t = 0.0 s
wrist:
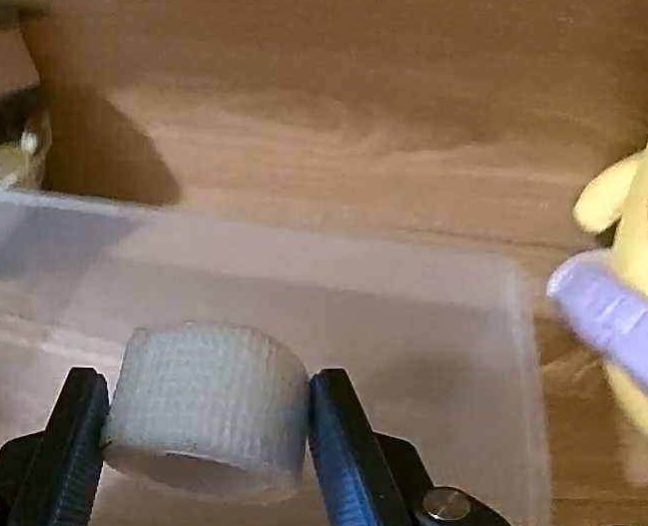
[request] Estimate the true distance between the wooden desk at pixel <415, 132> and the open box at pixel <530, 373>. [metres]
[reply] 0.165
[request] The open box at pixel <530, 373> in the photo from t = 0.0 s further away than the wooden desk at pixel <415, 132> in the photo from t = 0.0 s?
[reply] nope
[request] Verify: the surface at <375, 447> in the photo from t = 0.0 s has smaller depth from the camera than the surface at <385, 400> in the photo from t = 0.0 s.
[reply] yep
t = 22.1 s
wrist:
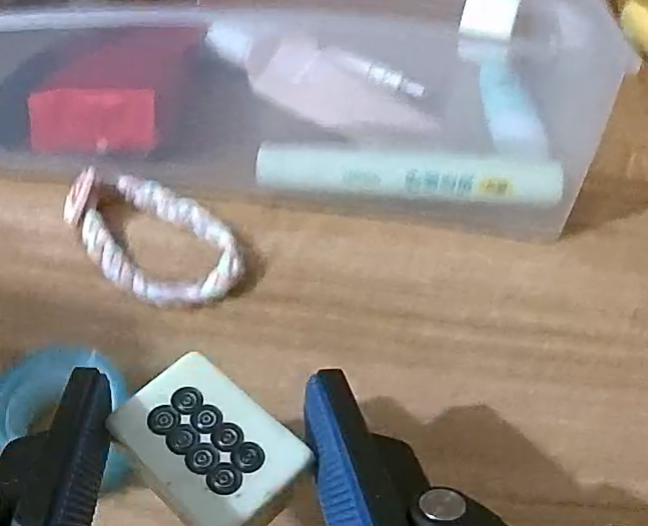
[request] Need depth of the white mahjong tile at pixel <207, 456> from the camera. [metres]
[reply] 0.105
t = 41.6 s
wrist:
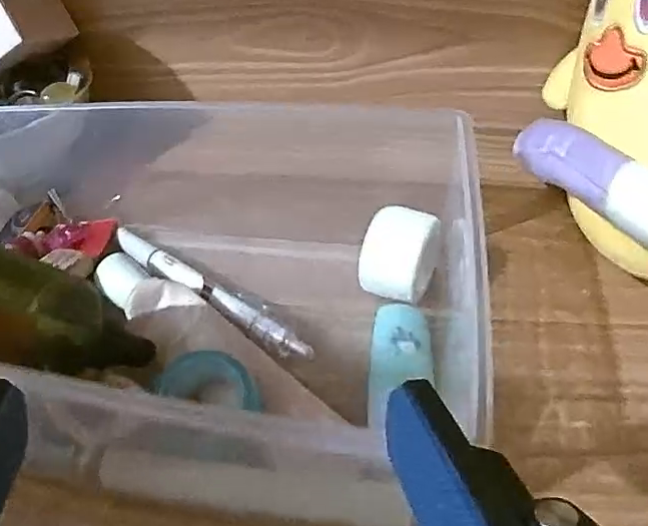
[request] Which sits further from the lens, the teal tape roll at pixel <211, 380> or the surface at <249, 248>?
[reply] surface at <249, 248>
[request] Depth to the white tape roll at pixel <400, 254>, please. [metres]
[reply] 0.251
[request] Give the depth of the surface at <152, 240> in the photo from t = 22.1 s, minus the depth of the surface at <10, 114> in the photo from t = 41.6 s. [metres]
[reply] -0.071
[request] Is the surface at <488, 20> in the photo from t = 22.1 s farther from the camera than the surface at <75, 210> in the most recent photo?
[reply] nope
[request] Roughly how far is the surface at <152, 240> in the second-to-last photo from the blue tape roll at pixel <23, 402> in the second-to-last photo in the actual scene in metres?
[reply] 0.078
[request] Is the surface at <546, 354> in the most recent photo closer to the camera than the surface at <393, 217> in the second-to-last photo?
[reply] nope
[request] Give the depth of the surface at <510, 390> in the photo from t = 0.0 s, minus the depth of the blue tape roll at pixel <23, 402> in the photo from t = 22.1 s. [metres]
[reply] 0.036
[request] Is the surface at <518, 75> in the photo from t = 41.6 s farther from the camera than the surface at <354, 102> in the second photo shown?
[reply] yep
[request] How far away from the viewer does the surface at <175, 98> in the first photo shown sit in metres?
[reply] 0.308
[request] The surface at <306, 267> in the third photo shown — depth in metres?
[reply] 0.295
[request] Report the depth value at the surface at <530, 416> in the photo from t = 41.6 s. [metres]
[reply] 0.230
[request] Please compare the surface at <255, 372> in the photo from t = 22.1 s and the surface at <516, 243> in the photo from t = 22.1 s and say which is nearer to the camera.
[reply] surface at <255, 372> in the photo from t = 22.1 s
